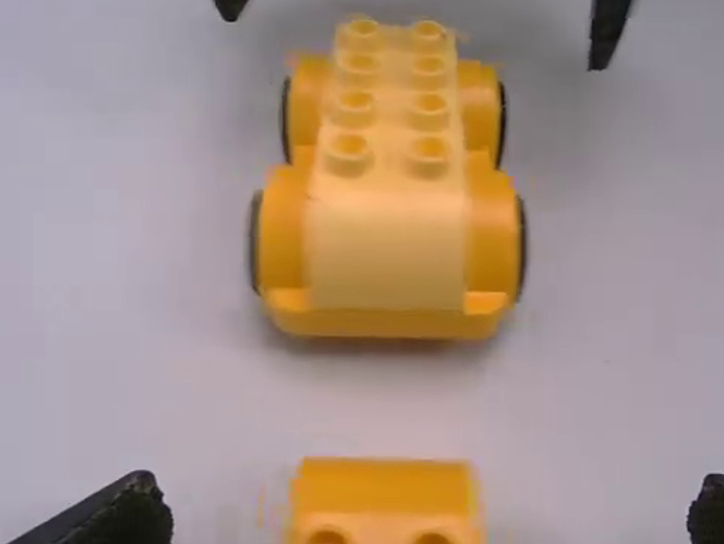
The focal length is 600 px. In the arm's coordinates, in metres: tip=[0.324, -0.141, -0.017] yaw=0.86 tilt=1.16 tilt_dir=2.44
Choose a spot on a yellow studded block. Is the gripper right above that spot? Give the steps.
Yellow studded block: pixel (384, 535)
Where the gripper would land: (426, 512)
Offset right in the image ≈ -0.006 m
Offset up in the image ≈ -0.004 m
Image right, in the arm's axes = (cos(yaw), sin(yaw)) = (cos(0.86), sin(0.86)) = (0.652, 0.758)
Image up, in the arm's axes = (-sin(yaw), cos(yaw)) = (-0.758, 0.652)
Move = offset right * image right + offset up * image up = -0.006 * (0.652, 0.758) + (-0.004) * (-0.758, 0.652) = (-0.001, -0.007) m
New position = tip + move = (0.324, -0.141) + (-0.001, -0.007) = (0.323, -0.148) m
Distance to move = sqrt((-0.001)^2 + (-0.007)^2) = 0.007 m
Lined up (within 0.02 m)? 0.007 < 0.02, so yes
